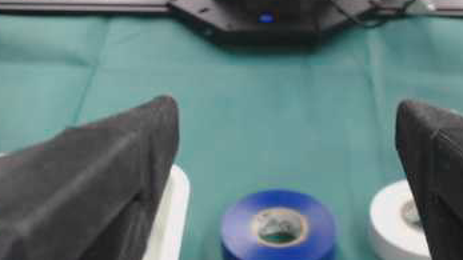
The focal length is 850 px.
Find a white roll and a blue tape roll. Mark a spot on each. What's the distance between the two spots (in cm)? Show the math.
White roll: at (399, 240), depth ≈ 52.8 cm
Blue tape roll: at (276, 232), depth ≈ 54.7 cm
Gap across the image ≈ 7.6 cm
Depth gap = 54.7 − 52.8 = 1.9 cm
Straight-line distance = √(gap across the image² + depth gap²) = √(7.6² + 1.9²) = 7.8 cm
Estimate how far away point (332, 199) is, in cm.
59.6
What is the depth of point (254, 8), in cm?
79.2
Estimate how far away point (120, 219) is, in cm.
14.0
